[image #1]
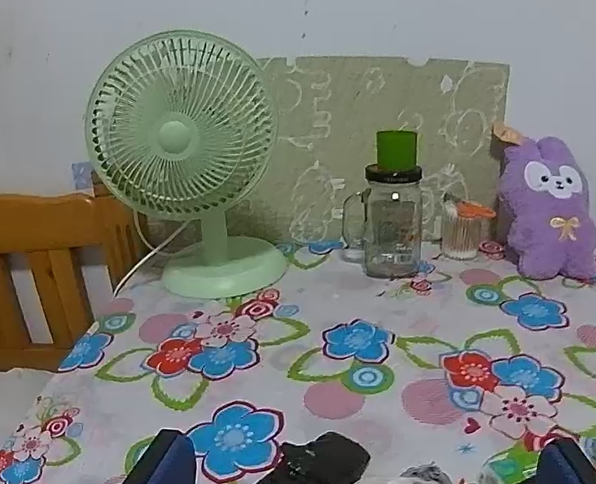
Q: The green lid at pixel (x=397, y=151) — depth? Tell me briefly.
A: 596 mm.
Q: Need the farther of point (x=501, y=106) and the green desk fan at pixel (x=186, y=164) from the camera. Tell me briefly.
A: Point (x=501, y=106) is more distant.
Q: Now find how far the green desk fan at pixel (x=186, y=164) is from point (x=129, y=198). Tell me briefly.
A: That's roughly 93 mm.
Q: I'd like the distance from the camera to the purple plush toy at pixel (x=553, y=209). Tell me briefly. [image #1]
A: About 607 mm.
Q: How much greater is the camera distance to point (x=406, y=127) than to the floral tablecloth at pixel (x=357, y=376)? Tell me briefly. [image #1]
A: That's about 268 mm.
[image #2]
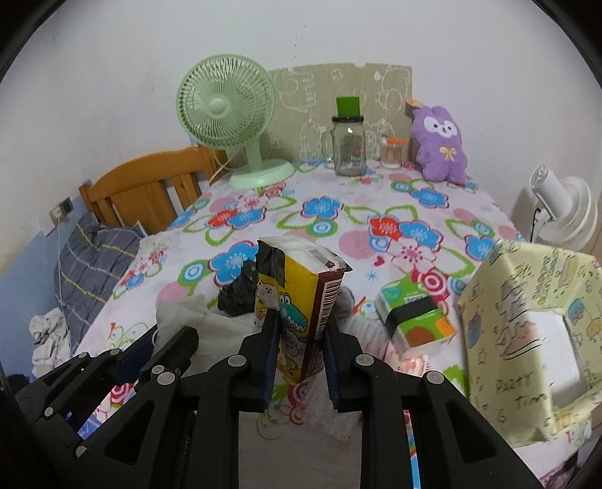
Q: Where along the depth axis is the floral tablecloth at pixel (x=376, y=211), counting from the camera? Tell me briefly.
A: About 369 mm from the camera.
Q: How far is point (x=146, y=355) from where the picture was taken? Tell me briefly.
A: The camera is 107 mm from point (x=146, y=355).
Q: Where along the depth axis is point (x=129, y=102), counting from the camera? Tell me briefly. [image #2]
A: The depth is 526 mm.
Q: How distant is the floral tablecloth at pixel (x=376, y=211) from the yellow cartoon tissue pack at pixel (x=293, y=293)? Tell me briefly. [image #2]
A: approx 314 mm
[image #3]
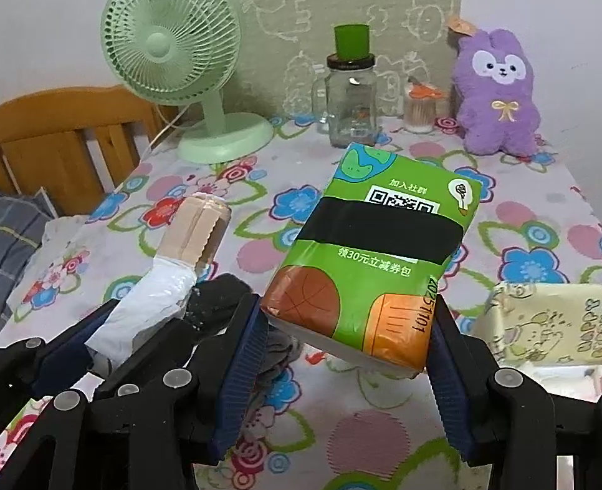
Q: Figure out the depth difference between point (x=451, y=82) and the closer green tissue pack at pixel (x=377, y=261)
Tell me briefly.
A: Point (x=451, y=82) sits 489 mm further back.
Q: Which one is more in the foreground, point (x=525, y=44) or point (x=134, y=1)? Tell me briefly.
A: Point (x=134, y=1) is nearer.
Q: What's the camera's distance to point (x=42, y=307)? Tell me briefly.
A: Its depth is about 380 mm.
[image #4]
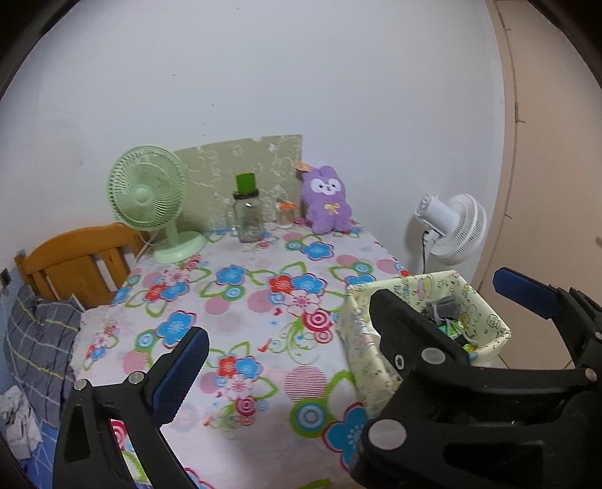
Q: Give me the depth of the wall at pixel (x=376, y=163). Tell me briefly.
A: Approximately 732 mm.
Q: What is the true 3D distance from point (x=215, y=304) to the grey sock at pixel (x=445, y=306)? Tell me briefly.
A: Somewhere around 393 mm.
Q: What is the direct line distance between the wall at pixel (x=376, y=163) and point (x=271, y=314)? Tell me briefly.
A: Estimated: 636 mm.
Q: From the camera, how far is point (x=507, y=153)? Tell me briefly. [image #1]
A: Somewhere near 677 mm.
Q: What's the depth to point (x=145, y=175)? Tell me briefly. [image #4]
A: The camera is 394 mm from point (x=145, y=175).
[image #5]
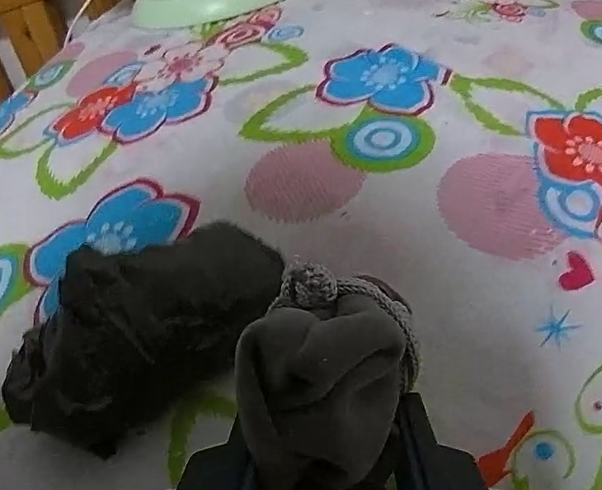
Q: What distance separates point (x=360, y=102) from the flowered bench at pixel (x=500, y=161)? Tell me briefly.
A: Around 84 mm.
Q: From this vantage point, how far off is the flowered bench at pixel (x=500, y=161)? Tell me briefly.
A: About 212 mm.
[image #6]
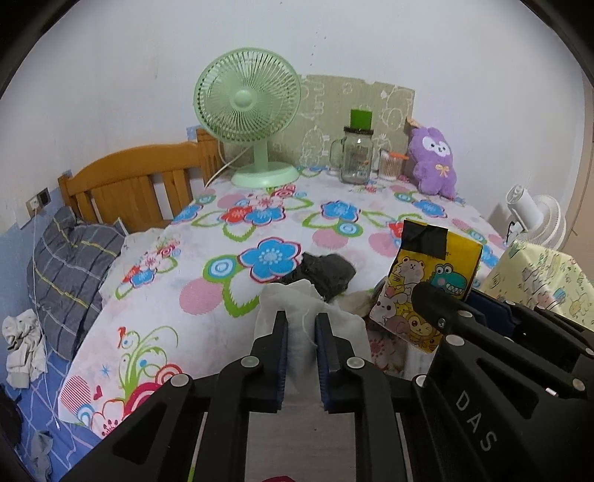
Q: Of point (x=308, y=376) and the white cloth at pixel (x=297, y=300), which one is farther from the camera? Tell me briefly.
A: The farther one is the white cloth at pixel (x=297, y=300).
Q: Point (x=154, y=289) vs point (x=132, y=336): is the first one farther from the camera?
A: Yes
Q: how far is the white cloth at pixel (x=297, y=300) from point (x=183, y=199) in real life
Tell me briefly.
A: It's about 724 mm.
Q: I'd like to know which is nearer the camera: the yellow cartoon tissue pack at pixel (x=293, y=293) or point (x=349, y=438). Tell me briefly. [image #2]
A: It's the yellow cartoon tissue pack at pixel (x=293, y=293).
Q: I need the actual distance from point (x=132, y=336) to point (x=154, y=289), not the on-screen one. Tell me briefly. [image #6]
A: Around 75 mm, point to point.
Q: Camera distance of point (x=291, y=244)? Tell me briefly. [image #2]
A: Its depth is about 110 mm.
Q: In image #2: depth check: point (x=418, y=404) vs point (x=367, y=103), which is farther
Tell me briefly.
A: Point (x=367, y=103) lies farther out.
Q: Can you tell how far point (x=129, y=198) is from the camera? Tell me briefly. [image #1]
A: Its depth is about 557 mm.
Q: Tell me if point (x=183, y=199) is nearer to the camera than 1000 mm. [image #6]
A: Yes
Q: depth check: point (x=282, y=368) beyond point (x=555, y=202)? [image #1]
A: No
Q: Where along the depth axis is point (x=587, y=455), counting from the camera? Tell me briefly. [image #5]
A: 120 mm, roughly.
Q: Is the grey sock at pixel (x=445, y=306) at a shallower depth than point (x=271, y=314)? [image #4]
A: Yes
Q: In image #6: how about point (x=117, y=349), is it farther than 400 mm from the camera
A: No
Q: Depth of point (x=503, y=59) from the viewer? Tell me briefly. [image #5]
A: Around 279 mm.
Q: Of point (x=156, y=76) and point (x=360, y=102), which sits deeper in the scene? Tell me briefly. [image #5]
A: Point (x=156, y=76) is further away.
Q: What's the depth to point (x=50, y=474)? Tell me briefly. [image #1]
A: 338 mm, roughly.
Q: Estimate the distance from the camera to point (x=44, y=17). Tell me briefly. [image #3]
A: 631 mm, roughly.
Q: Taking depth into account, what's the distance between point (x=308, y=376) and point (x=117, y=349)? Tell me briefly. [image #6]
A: I get 223 mm.
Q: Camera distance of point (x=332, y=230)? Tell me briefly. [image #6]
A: I'd say 355 mm.
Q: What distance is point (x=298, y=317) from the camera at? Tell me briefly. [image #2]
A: The depth is 100 mm.
